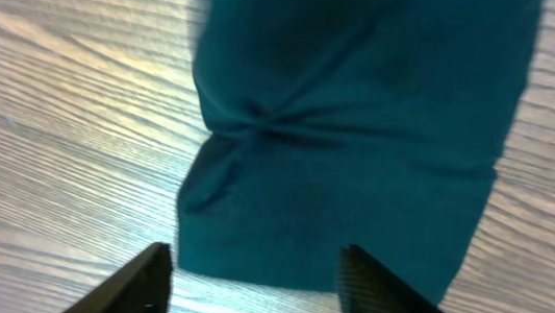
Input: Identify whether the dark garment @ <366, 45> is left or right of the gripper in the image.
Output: right
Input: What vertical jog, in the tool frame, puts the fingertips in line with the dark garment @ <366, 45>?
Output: 0.039m up
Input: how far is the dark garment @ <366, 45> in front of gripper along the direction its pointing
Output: 0.125m
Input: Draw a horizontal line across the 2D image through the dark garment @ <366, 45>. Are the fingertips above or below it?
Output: below
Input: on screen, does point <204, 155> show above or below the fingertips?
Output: above
